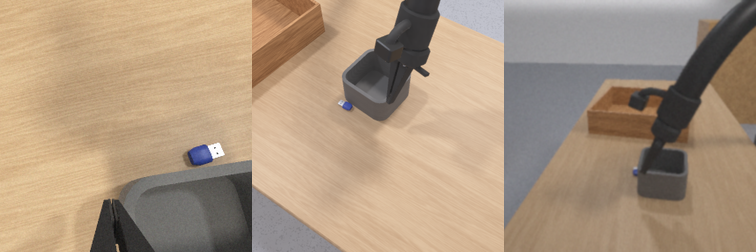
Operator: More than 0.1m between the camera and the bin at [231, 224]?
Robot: Yes
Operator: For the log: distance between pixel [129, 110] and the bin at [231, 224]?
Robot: 0.130m
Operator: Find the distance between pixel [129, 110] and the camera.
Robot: 0.219m
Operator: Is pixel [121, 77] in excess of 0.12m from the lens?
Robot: Yes
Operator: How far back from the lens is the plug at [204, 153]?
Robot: 0.204m
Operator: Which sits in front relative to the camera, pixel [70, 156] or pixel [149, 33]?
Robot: Pixel [70, 156]
